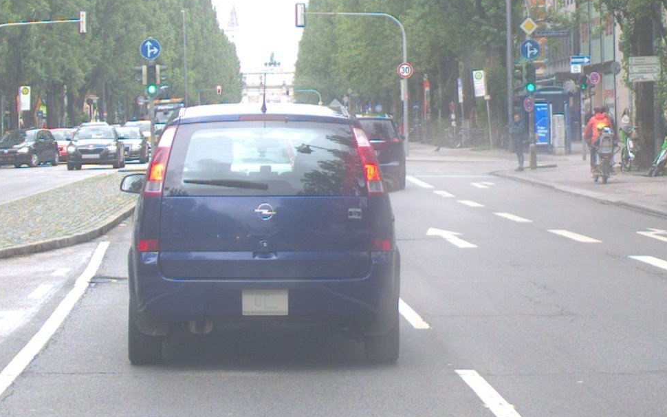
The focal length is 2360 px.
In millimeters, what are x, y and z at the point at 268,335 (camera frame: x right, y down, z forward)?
(-385, 750, 14023)

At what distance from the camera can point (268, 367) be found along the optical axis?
1416 cm

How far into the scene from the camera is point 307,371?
14111 millimetres

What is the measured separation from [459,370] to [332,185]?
1.41m

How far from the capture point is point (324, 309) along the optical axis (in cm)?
1363

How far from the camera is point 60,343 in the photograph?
52.5 feet

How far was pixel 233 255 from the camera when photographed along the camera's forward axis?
1366 cm

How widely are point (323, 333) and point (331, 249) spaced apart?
74cm

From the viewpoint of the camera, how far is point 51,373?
14.0m

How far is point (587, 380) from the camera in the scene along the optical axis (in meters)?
13.6

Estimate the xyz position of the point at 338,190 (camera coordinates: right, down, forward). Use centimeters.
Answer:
(3, -10, 1409)

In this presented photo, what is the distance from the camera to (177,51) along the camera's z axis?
68.7 metres

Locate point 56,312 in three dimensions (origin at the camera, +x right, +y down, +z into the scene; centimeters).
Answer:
(-216, 80, 1828)

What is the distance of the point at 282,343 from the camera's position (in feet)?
44.6

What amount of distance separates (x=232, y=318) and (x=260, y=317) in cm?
17

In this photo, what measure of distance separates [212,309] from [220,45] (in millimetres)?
55370
